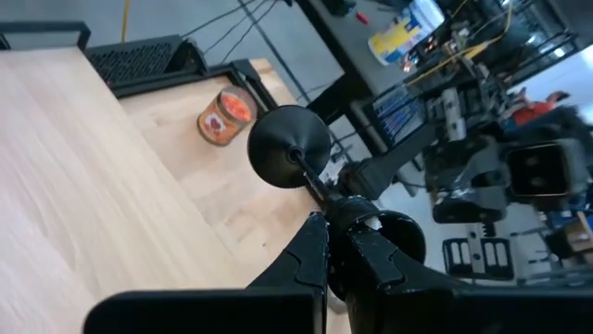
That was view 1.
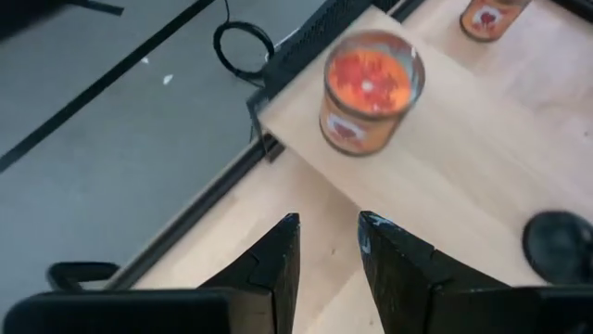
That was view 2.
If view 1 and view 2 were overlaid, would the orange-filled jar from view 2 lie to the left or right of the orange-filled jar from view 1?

right

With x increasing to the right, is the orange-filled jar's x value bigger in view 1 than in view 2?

no

